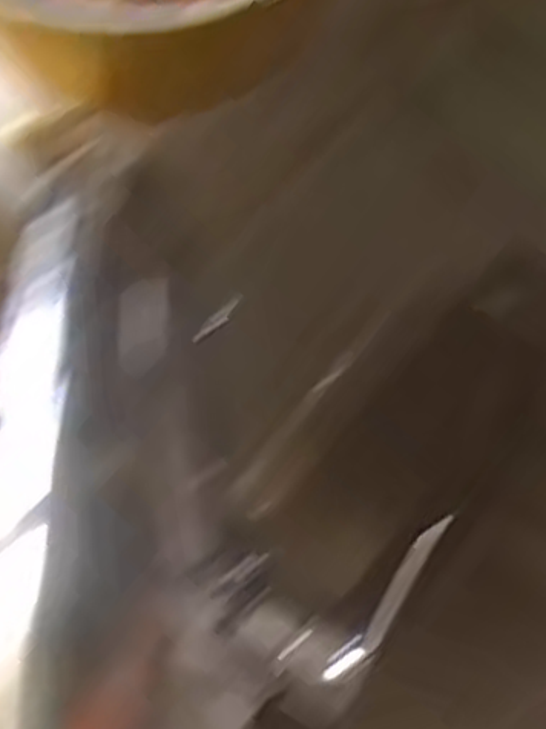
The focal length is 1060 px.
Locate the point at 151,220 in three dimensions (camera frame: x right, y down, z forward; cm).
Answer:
(-9.2, -10.9, 79.7)

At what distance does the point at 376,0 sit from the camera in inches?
27.14

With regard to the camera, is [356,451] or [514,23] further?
[356,451]

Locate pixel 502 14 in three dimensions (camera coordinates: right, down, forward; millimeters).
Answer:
(142, -217, 667)

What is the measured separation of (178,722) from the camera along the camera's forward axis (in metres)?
0.450

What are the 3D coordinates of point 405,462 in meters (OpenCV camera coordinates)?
(0.103, 0.076, 0.834)

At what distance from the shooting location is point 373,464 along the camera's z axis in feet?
2.774

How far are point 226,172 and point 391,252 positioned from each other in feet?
0.441

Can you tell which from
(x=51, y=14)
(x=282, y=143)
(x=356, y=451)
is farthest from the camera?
(x=356, y=451)

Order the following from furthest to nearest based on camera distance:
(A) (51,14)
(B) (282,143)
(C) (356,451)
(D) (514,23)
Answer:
(C) (356,451) → (B) (282,143) → (D) (514,23) → (A) (51,14)

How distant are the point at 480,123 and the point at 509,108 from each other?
0.022m

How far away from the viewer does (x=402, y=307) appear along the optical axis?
2.600 ft

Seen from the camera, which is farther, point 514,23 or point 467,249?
point 467,249

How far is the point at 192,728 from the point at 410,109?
0.445m

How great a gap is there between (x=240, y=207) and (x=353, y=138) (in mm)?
100

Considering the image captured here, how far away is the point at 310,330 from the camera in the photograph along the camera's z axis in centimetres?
81.6

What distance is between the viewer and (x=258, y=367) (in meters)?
0.838

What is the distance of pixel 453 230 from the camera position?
0.759 meters

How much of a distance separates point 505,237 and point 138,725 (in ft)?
1.447

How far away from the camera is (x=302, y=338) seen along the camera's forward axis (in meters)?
0.819

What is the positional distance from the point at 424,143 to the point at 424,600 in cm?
35.0

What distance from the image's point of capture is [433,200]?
753 millimetres

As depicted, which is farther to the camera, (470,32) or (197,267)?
(197,267)
